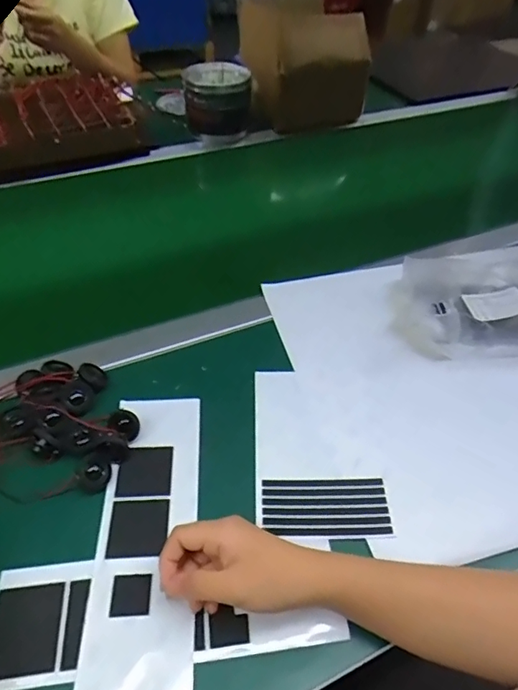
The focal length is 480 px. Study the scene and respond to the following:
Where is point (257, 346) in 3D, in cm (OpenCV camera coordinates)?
(-0.1, 0.2, 55.2)

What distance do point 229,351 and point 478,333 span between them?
28.5 cm

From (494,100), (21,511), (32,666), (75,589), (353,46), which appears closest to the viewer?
(32,666)

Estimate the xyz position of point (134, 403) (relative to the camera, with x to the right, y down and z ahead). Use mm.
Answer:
(-128, 60, 487)

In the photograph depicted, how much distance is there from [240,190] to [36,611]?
860 mm

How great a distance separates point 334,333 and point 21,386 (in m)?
0.341

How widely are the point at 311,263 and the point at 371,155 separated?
333mm

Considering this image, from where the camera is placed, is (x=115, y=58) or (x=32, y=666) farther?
(x=115, y=58)

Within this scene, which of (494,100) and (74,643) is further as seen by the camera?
(494,100)

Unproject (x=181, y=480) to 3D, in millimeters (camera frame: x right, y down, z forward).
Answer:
(-72, 126, 443)

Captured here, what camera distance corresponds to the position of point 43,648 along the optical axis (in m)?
0.348

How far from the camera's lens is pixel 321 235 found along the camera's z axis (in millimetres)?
1300

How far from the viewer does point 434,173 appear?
1.126 metres

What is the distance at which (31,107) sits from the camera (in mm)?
843

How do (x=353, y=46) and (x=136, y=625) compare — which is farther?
(x=353, y=46)

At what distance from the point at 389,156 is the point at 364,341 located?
71.7 cm

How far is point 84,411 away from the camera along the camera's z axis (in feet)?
1.567

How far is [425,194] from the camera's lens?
1178mm

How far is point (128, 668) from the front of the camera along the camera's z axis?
1.120 ft

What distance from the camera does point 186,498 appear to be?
430mm

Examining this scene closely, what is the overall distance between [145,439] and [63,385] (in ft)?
0.333

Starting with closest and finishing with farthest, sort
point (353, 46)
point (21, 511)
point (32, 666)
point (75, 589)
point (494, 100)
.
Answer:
point (32, 666)
point (75, 589)
point (21, 511)
point (353, 46)
point (494, 100)

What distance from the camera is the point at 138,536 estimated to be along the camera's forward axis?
1.334 feet
